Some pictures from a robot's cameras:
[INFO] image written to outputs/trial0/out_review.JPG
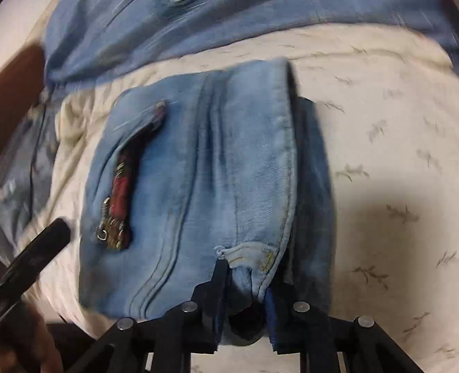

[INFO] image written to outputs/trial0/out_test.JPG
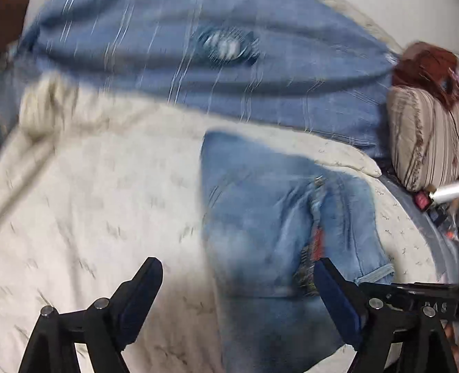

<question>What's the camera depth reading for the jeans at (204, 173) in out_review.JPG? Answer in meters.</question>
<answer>Its depth is about 0.140 metres.</answer>
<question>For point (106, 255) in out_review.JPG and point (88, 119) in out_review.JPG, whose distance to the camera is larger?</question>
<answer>point (88, 119) in out_review.JPG</answer>
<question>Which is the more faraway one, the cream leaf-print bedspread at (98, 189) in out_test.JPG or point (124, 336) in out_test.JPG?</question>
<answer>The cream leaf-print bedspread at (98, 189) in out_test.JPG, I'd say.</answer>
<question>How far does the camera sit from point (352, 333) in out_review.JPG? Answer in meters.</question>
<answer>0.055 metres from the camera.</answer>
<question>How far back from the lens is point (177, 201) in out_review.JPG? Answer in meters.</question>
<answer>About 0.141 metres.</answer>
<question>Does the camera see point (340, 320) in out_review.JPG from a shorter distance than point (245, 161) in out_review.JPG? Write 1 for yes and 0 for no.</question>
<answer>1</answer>
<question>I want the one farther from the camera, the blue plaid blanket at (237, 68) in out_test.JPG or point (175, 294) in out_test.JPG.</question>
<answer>The more distant is the blue plaid blanket at (237, 68) in out_test.JPG.</answer>
